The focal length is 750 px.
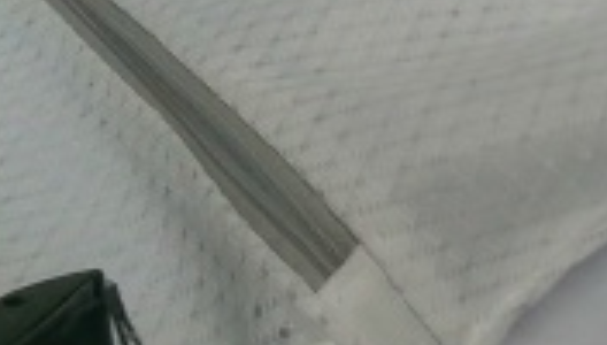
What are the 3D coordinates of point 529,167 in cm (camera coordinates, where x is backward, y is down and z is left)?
(-16.2, -0.1, -5.0)

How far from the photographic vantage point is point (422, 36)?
0.617 feet

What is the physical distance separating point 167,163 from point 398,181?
0.053 m

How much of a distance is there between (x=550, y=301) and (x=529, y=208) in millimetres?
21

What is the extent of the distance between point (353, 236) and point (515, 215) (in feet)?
0.117

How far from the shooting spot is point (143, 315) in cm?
15.5

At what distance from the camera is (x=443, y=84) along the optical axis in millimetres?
177

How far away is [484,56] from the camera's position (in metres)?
0.182

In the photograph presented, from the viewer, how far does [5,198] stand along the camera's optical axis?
0.179 m

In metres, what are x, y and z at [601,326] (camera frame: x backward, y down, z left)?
(-0.144, 0.031, -0.061)

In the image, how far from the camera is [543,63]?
177mm

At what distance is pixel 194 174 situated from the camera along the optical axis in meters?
0.172

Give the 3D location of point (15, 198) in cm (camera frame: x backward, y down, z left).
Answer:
(-17.8, 0.6, 6.4)

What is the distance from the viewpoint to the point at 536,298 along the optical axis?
149mm

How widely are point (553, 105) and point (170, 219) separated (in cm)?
9.0

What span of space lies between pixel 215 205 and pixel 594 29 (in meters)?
0.101

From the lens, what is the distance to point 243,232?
15.9cm

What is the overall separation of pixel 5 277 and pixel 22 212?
1.6 centimetres
